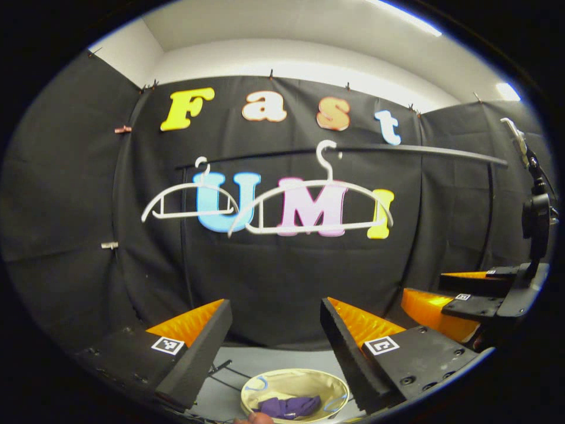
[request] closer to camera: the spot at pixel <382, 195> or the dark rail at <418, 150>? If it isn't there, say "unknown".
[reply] dark rail at <418, 150>
